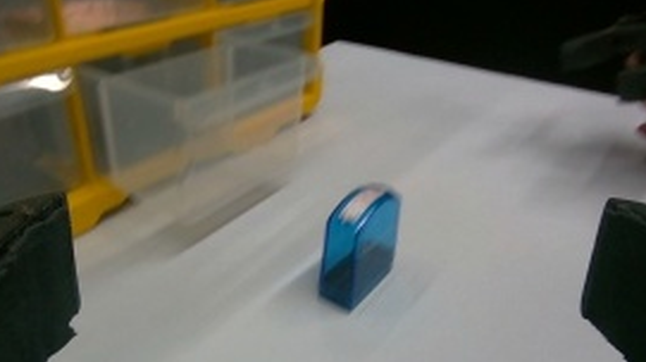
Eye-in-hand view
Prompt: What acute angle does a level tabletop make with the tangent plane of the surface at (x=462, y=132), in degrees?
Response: 0 deg.

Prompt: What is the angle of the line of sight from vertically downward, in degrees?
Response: 61 deg.

